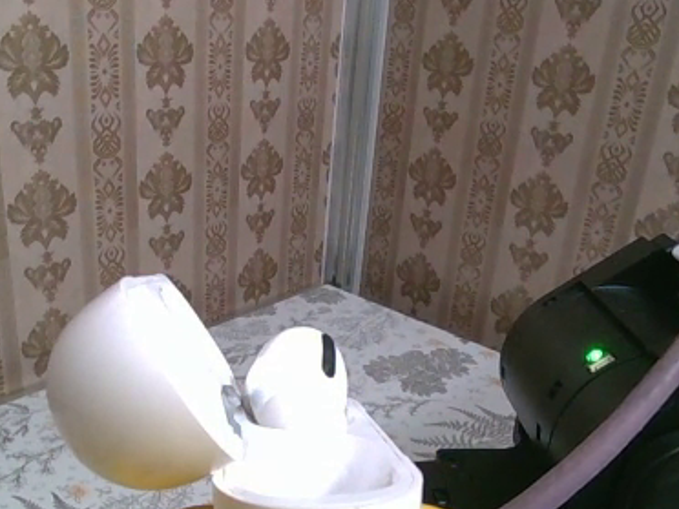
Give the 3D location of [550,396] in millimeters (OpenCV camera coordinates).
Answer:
(60, 41, 205)

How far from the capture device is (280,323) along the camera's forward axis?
826 millimetres

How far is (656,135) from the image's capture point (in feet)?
2.351

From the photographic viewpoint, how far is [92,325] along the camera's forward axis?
2.58 inches

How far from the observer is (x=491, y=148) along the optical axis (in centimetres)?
83.2

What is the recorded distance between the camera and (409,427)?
0.646 metres

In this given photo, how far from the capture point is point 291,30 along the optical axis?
32.51 inches

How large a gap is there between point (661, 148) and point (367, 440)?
2.357ft

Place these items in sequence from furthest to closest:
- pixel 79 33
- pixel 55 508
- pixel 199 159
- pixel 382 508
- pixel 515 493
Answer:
pixel 199 159 > pixel 79 33 > pixel 55 508 > pixel 515 493 > pixel 382 508

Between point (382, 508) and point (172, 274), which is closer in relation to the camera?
point (382, 508)

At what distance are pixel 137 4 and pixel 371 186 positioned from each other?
1.311 feet

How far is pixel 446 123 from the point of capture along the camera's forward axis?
86.5cm

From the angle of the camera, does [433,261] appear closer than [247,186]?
No

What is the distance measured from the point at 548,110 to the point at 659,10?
0.140 metres

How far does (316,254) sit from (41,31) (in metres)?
0.481

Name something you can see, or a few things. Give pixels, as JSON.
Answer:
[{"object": "seated earbud", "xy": [296, 376]}]

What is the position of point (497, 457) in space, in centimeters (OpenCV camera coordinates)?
(5.3, 6.9, 24.2)

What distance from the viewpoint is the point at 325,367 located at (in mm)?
94
